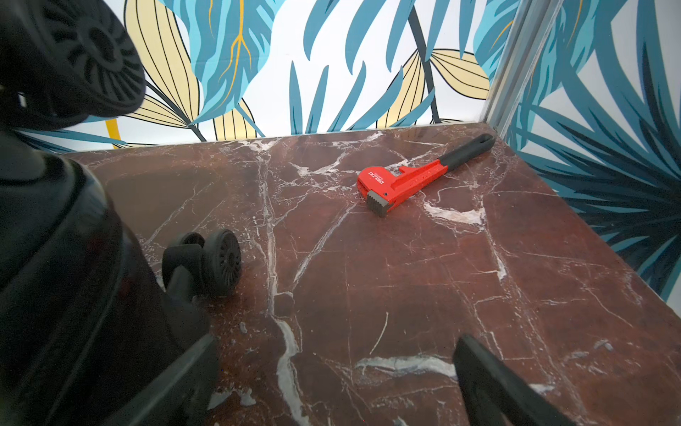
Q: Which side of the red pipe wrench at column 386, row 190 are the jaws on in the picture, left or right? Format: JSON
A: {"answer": "left"}
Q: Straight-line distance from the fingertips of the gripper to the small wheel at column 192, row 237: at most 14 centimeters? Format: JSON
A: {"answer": false}
